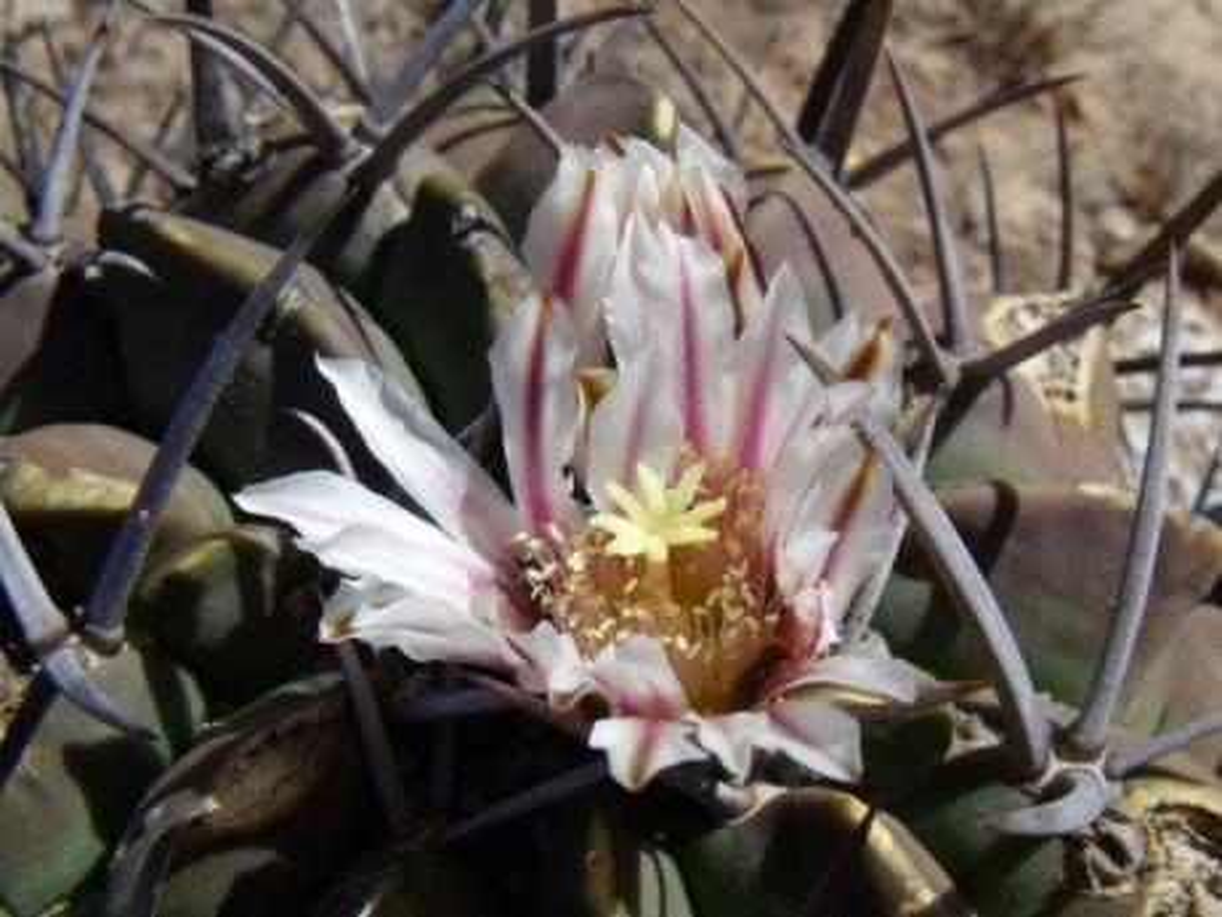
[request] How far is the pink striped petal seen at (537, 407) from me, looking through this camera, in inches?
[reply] 6.2 inches.
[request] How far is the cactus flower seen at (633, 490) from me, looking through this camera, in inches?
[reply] 6.3 inches.
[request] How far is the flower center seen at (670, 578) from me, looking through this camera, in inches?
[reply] 6.5 inches.
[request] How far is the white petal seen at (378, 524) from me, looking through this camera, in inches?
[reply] 6.0 inches.
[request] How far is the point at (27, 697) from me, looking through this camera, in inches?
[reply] 6.4 inches.
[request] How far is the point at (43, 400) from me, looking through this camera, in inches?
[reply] 7.3 inches.
